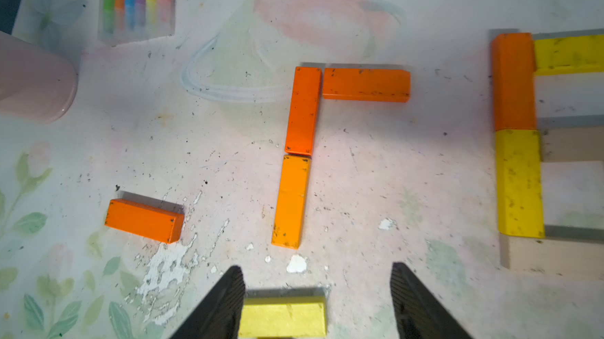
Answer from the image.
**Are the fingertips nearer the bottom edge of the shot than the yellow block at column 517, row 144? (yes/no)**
Yes

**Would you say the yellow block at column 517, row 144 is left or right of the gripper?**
Right

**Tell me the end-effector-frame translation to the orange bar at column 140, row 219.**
Left 19.7 cm, down 10.4 cm and forward 13.5 cm

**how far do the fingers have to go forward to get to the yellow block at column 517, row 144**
12.9 cm

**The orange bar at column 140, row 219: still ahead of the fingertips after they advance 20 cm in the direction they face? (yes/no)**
No

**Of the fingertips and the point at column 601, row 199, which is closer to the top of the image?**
The point at column 601, row 199

